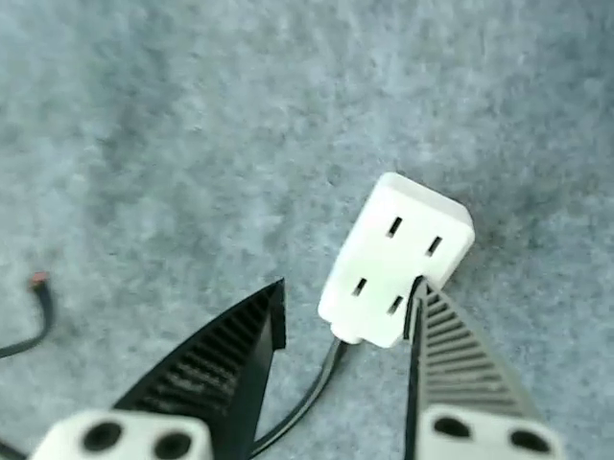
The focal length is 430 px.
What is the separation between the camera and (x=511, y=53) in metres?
0.12

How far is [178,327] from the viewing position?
168 millimetres

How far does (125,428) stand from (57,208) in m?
0.12

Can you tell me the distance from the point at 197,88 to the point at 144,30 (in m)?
0.02

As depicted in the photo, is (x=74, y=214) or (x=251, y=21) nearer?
(x=251, y=21)

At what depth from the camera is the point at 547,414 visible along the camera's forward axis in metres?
0.15

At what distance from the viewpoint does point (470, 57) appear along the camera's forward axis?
0.400 feet

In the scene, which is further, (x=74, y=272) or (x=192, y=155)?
(x=74, y=272)

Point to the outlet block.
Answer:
(393,253)

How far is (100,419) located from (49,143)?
0.383ft

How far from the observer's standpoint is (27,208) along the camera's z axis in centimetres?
16.5

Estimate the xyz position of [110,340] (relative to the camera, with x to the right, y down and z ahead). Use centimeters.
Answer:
(-7.9, 4.5, 17.6)

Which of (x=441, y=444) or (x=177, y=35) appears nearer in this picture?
(x=441, y=444)

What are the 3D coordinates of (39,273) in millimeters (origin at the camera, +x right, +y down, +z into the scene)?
(-106, 17, 173)

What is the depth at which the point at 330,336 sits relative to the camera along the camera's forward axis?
0.16 metres

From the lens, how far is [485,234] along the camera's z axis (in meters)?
0.14

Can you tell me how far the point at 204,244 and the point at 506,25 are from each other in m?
0.12

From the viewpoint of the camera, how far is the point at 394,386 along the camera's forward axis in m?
0.16
